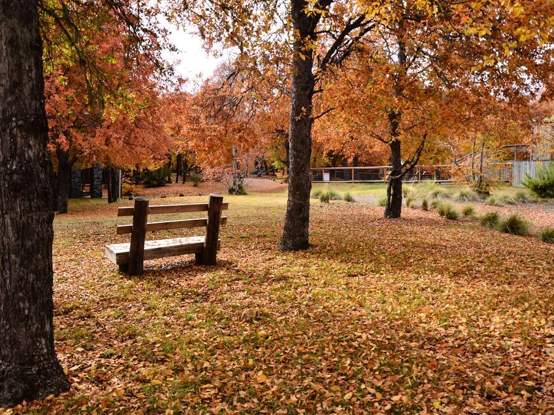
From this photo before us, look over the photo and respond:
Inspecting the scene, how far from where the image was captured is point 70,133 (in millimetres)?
15938

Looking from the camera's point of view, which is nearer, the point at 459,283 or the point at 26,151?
the point at 26,151

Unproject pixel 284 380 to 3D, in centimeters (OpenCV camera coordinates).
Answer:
(7, 161, 397)

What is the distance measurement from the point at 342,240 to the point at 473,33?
199 inches

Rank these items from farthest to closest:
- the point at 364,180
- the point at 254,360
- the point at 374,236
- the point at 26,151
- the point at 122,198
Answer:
the point at 364,180, the point at 122,198, the point at 374,236, the point at 254,360, the point at 26,151

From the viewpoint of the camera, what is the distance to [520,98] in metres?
8.18

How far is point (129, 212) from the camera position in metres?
6.54

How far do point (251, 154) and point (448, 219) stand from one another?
17325 mm

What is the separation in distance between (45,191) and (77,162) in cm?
1813

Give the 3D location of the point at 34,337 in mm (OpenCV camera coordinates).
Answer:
(-2036, 1094, 3541)

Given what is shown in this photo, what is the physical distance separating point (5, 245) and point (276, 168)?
39.1 meters

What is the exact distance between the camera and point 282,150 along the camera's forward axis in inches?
1509

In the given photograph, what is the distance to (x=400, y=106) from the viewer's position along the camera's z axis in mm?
8996

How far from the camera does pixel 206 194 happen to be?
97.1 feet

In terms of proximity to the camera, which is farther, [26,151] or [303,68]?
[303,68]

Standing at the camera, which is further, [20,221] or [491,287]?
[491,287]

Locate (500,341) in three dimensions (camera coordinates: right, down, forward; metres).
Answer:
(2.37, 1.42, 4.59)

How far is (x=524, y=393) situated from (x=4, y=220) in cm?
452

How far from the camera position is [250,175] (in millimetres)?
34582

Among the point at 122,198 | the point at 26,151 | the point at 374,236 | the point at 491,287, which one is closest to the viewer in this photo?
the point at 26,151

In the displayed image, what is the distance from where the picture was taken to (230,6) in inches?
243

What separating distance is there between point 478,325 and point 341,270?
274 centimetres

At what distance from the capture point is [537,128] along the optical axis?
25.2 metres
